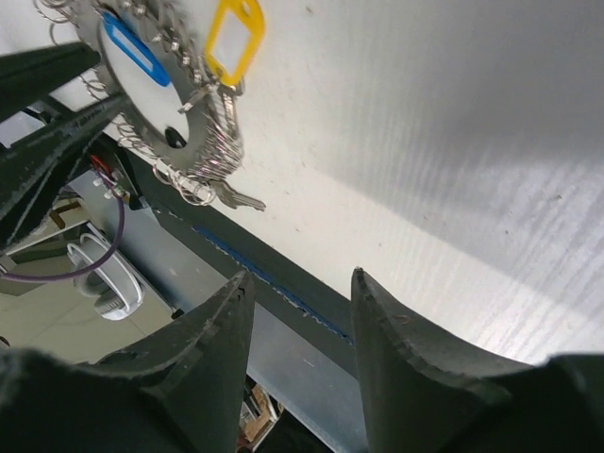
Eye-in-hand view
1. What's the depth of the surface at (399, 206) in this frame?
170 millimetres
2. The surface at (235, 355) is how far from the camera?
106 millimetres
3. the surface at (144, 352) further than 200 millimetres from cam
nope
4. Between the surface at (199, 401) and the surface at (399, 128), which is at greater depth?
the surface at (399, 128)
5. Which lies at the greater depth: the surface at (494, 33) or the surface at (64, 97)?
the surface at (64, 97)
